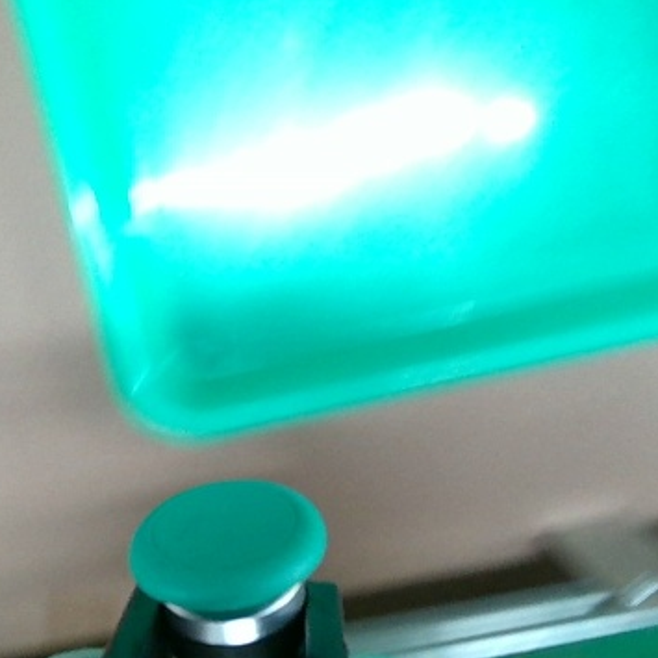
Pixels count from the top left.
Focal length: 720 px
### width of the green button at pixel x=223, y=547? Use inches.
1.5 in

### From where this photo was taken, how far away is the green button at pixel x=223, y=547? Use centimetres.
13.9 cm

